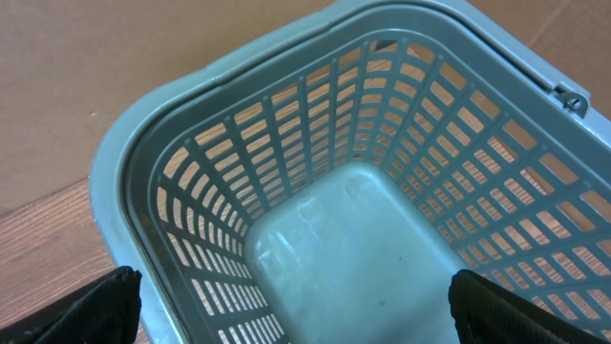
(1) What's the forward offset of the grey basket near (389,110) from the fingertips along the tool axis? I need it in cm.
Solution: 28.1 centimetres
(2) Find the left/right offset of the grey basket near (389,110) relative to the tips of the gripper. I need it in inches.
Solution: right 3.8 inches
